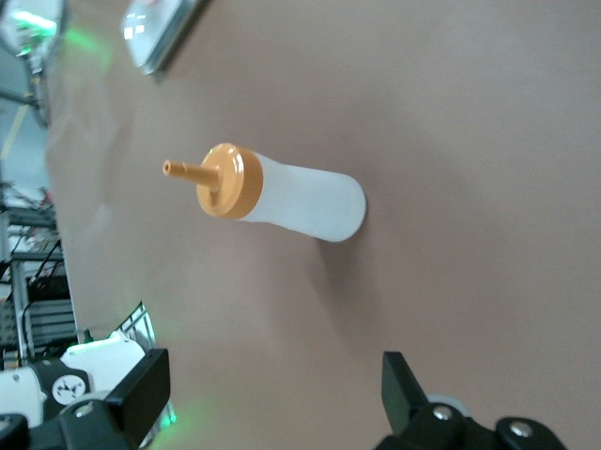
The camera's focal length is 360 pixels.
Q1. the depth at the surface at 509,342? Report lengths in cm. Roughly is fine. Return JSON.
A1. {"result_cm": 27}

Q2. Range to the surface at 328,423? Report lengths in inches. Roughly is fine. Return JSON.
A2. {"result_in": 14}

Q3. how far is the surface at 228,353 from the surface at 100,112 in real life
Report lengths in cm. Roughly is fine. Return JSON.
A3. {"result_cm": 63}

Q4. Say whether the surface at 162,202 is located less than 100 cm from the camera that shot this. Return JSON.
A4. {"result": true}

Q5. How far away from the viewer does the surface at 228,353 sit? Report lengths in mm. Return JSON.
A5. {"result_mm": 460}

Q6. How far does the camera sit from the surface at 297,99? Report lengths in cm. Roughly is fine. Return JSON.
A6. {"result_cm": 43}

